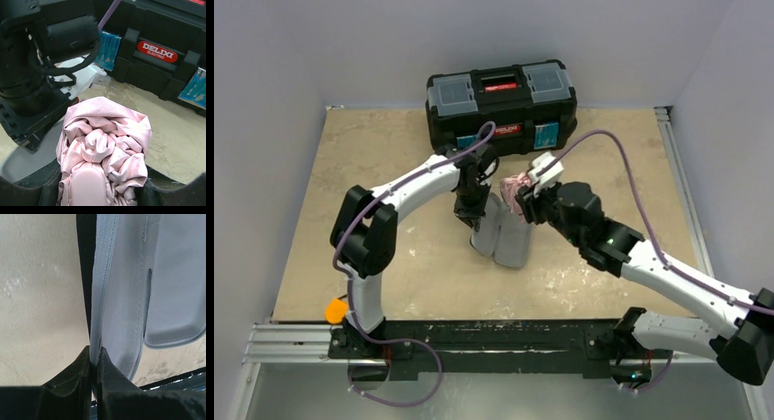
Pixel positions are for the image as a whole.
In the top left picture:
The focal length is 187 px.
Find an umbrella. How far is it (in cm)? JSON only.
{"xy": [105, 143], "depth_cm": 8.7}
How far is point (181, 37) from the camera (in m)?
0.323
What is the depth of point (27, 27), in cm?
15.5
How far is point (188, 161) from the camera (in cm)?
39.7
